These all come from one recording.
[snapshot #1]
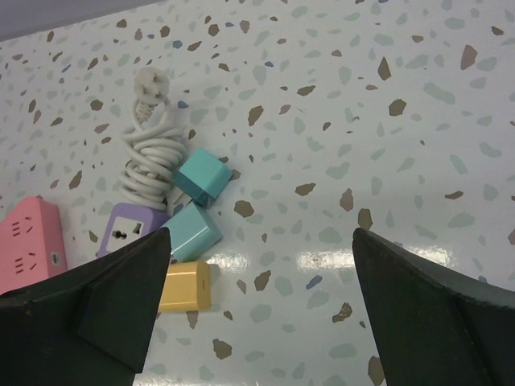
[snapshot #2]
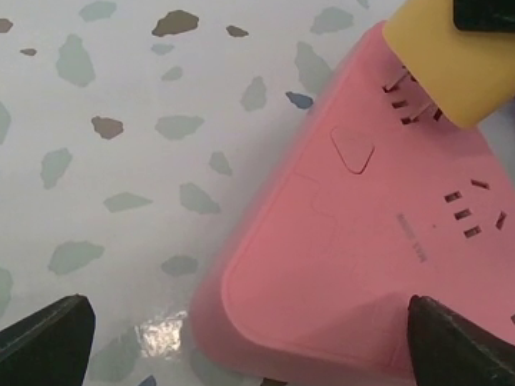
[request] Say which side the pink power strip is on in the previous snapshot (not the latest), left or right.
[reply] left
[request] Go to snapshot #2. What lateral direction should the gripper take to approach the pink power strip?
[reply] right
